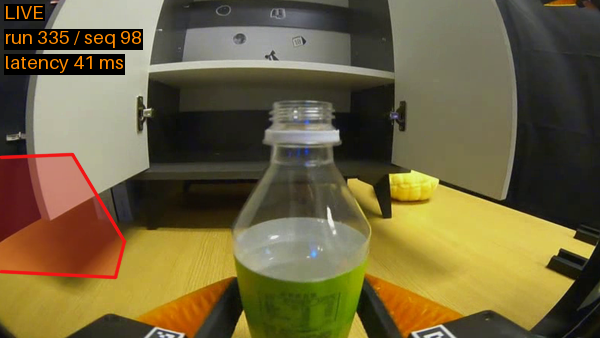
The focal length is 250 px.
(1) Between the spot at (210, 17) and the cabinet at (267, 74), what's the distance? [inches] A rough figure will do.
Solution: 15
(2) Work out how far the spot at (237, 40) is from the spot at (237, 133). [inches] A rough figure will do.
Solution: 12
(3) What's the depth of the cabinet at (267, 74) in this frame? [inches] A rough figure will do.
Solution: 16
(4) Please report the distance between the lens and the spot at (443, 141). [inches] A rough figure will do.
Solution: 12
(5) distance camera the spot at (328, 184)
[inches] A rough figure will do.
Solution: 4
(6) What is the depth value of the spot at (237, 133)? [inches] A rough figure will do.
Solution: 24
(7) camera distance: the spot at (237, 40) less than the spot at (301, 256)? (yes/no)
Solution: No
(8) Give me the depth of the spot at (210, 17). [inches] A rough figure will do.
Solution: 22
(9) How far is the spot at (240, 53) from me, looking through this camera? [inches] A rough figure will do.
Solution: 24
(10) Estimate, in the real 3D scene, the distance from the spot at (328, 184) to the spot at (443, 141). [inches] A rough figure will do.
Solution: 12
